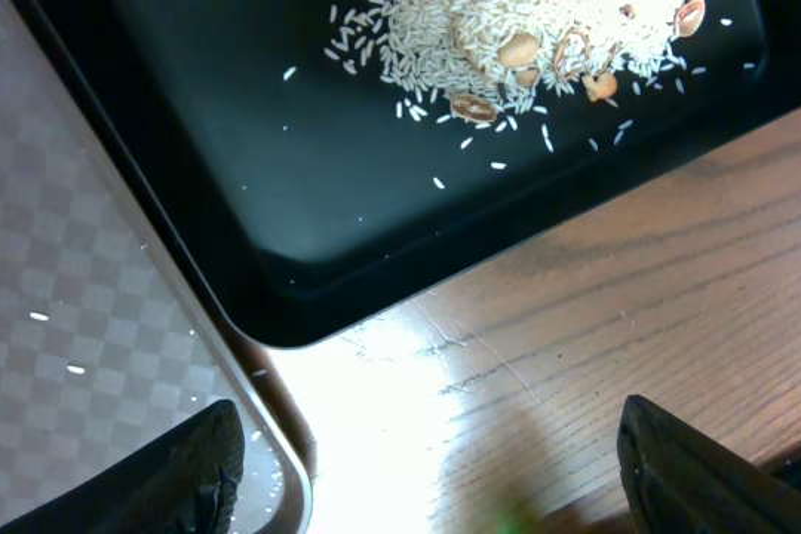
how far till the fingertips are even with the black tray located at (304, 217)
Reply in plain English.

In the pointing direction, the distance still to close between the jaws and the black tray is 13.1 cm.

Does the end effector need a leftward or rightward shift to align with the black tray? Reply in plain English.

Horizontally, the black tray is offset from the gripper to the left.

